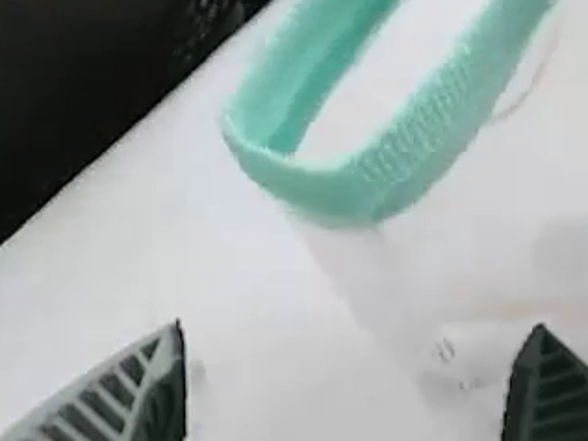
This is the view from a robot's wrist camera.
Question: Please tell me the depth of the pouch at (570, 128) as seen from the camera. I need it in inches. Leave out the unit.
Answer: 14.8

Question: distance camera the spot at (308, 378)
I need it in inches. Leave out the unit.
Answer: 14.1

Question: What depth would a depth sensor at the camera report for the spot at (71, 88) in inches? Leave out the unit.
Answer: 27.6

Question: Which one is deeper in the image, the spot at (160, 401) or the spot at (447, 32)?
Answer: spot at (447, 32)

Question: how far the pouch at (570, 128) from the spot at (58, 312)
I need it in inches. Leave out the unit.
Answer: 10.8

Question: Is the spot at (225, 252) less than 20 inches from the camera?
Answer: Yes.

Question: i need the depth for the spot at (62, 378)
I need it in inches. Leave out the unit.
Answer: 16.5

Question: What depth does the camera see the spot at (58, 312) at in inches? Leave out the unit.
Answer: 17.7

